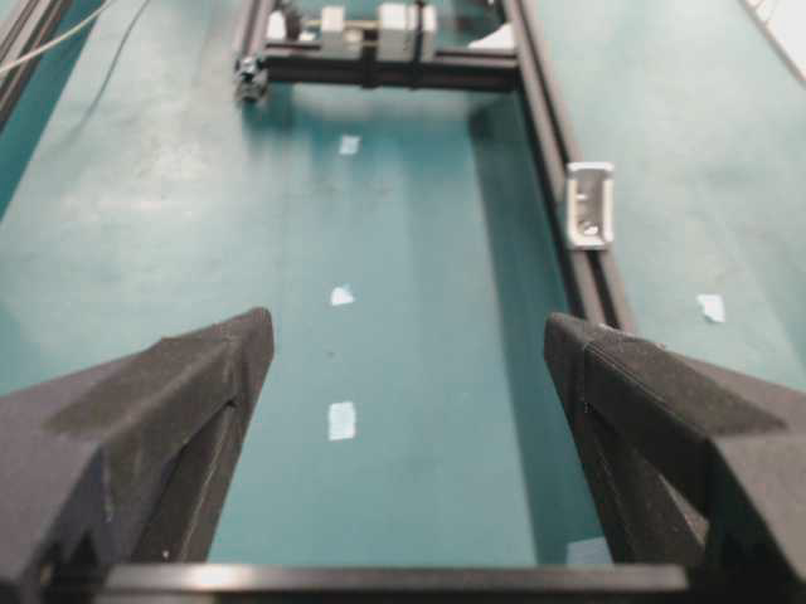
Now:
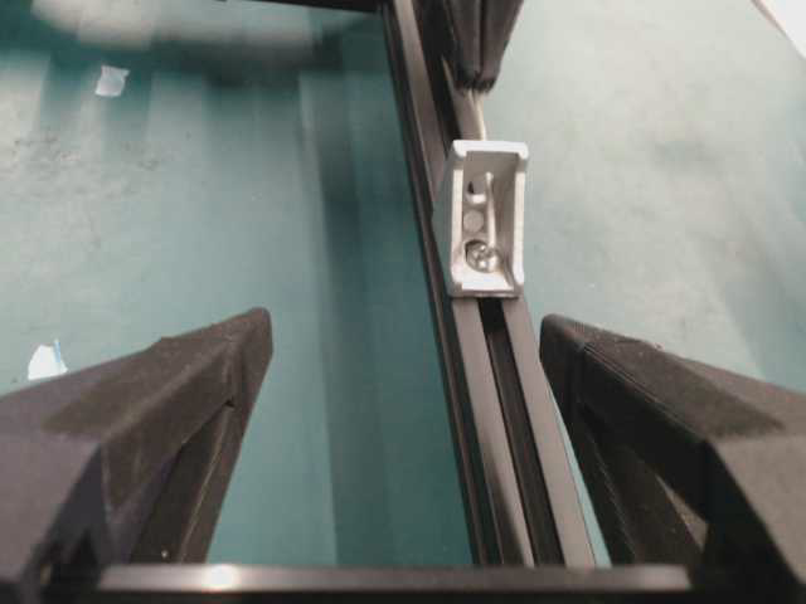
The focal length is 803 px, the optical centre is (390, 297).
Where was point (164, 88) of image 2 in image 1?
[381, 147]
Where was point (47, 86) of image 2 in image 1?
[311, 149]
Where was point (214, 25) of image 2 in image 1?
[406, 107]
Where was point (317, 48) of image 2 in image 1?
[473, 117]
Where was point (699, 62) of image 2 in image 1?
[744, 113]
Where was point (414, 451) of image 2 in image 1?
hidden
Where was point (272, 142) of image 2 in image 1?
[451, 177]
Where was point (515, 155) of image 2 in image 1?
[604, 169]
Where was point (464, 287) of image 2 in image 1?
[576, 244]
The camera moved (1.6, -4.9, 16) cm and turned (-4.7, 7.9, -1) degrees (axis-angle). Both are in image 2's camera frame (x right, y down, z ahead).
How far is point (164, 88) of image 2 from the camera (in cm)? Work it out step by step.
In image 1: (381, 147)
Lens distortion: small
Without the rotation = (381, 147) rotated by (4.7, -7.9, 1) degrees = (271, 74)
Parallax in x = 271 - 164 = 107 px
Pixels from centre = 271 - 390 = -119 px
Depth = (focal length * move right - pixels from centre * move ahead) / parallax = (803 * 1.6 - (-119) * 16) / 107 = (1284.8 - (-1904)) / 107 = 3188.8 / 107 = 29.8 cm
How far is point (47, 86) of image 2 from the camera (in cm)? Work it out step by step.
In image 1: (311, 149)
Lens distortion: small
Without the rotation = (311, 149) rotated by (4.7, -7.9, 1) degrees = (198, 73)
Parallax in x = 198 - 47 = 151 px
Pixels from centre = 198 - 390 = -192 px
Depth = (focal length * move right - pixels from centre * move ahead) / parallax = (803 * 1.6 - (-192) * 16) / 151 = (1284.8 - (-3072)) / 151 = 4356.8 / 151 = 28.9 cm
